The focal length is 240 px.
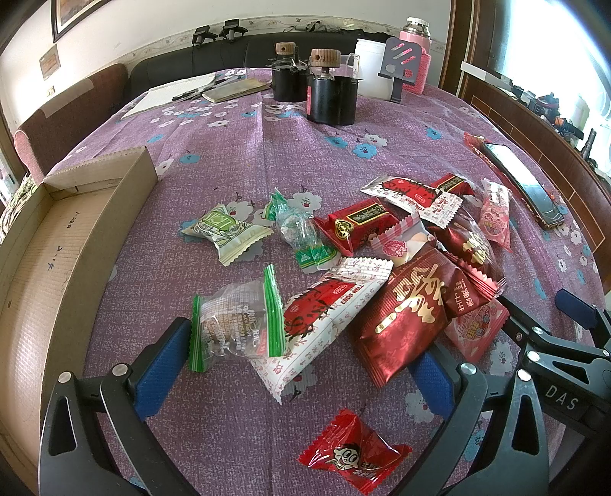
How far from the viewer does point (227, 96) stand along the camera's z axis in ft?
1.050

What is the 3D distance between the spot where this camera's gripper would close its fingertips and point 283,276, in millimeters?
21

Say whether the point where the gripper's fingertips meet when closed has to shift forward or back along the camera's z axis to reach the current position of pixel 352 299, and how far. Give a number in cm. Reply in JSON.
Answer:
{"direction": "back", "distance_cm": 3.6}

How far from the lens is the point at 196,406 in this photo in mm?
87

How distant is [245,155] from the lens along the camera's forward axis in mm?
198

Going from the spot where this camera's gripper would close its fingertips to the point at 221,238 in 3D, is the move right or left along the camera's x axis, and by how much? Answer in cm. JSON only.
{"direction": "left", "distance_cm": 3.9}

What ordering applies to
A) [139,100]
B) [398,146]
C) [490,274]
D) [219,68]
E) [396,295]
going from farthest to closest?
[219,68] → [139,100] → [398,146] → [490,274] → [396,295]

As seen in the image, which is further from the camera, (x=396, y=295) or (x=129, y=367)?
(x=396, y=295)

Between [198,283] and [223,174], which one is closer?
[198,283]

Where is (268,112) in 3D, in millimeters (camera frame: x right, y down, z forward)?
(-32, -173, 260)

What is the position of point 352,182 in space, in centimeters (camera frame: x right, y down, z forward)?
(4.6, -5.4, 17.8)

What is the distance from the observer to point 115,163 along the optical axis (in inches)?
6.41

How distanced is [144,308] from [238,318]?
2.74 inches

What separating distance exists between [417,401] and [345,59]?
17.89 inches

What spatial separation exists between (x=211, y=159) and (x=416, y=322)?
0.678ft

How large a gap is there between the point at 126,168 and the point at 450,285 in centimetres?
25.3

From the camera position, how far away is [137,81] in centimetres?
95.8

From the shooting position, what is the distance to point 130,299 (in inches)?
4.66

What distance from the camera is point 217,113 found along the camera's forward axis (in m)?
0.280

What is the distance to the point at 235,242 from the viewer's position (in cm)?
12.5

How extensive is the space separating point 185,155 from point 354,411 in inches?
9.75

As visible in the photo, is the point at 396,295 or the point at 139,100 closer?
the point at 396,295

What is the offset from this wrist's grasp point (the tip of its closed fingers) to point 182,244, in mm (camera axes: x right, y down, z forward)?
(-73, -39, 13)

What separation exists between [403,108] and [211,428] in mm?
372

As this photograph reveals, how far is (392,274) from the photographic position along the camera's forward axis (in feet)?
0.322

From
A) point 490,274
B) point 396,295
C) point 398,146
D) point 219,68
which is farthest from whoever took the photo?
point 219,68

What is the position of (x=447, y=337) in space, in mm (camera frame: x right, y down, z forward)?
(84, 48, 103)
